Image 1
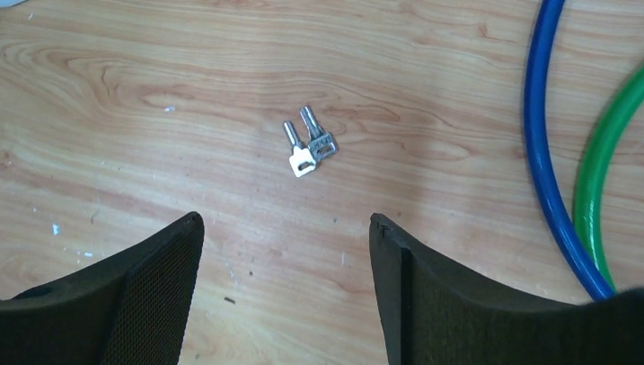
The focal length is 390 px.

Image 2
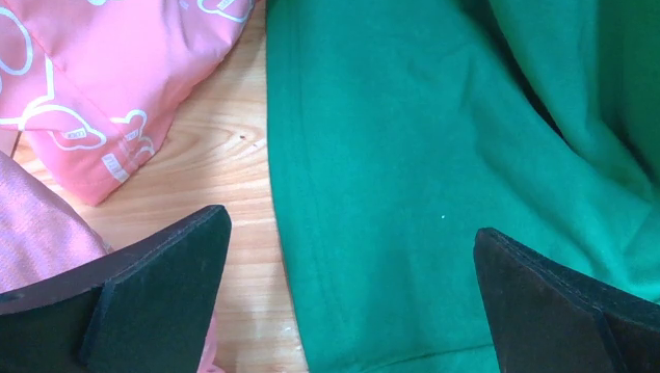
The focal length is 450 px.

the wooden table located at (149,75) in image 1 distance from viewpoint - 306 millimetres
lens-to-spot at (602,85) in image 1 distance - 244 millimetres
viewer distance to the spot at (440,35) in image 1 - 260 millimetres
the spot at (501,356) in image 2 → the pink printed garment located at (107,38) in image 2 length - 192 millimetres
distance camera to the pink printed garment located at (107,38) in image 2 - 192 millimetres
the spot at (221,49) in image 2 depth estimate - 237 millimetres
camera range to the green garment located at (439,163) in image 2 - 229 millimetres
